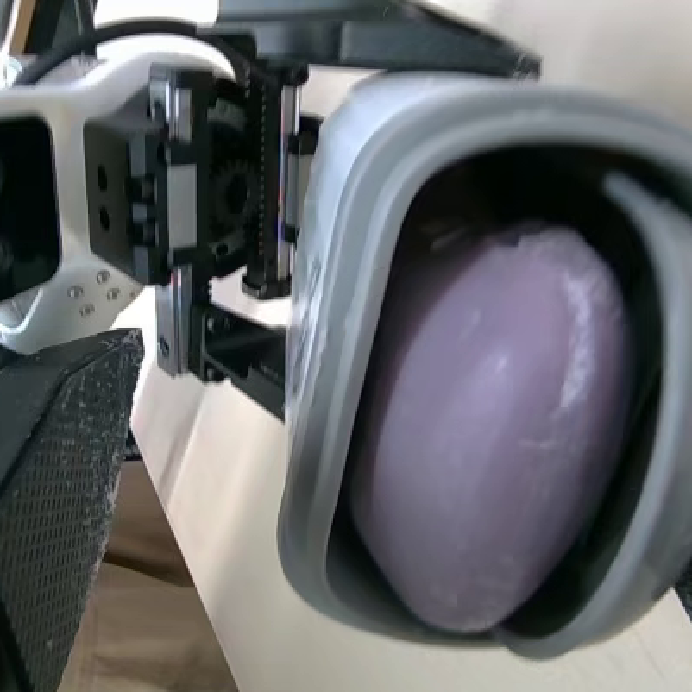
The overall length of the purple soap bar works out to 41 mm.
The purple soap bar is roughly 24 mm across.
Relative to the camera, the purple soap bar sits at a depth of 58 mm.
